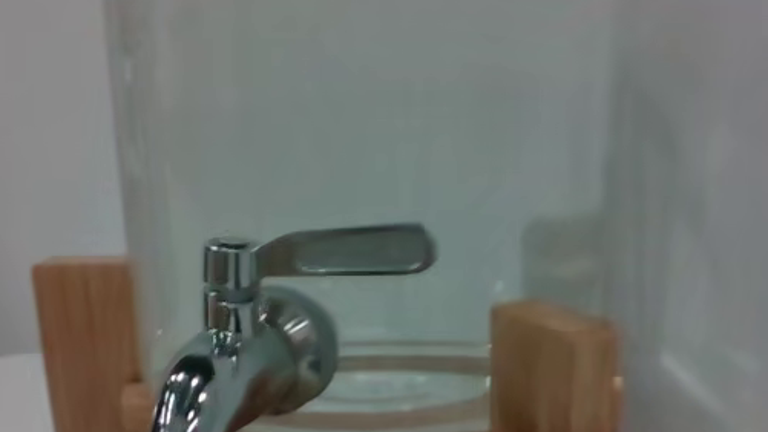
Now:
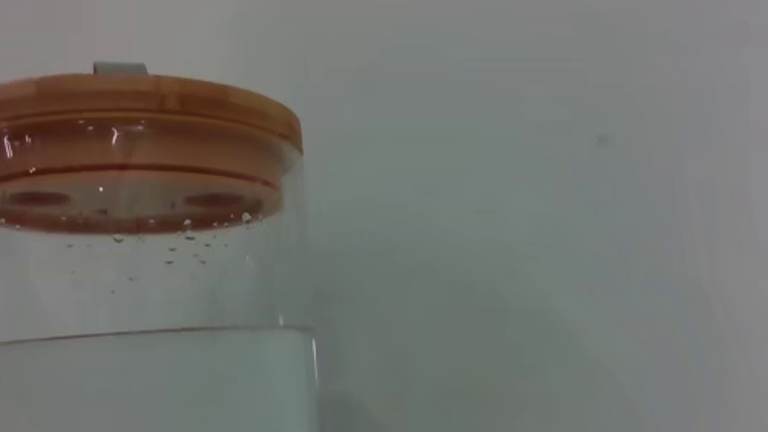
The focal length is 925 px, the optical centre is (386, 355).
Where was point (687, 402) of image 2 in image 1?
out of view
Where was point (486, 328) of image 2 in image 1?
out of view
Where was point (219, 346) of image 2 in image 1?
out of view
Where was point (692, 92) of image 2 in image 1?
out of view
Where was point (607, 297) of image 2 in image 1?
out of view
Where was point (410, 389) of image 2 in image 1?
[705, 67]
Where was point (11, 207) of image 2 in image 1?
out of view
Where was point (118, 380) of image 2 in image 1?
[350, 12]
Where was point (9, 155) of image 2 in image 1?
out of view
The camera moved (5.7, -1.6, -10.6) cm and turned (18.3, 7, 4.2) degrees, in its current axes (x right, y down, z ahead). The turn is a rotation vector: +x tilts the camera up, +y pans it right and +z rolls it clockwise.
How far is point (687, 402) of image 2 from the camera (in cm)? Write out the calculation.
Match in image 1: out of view, so can't triangulate
Depth ≈ 40.8 cm
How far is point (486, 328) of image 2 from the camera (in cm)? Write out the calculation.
Match in image 1: out of view, so can't triangulate
Depth ≈ 45.7 cm
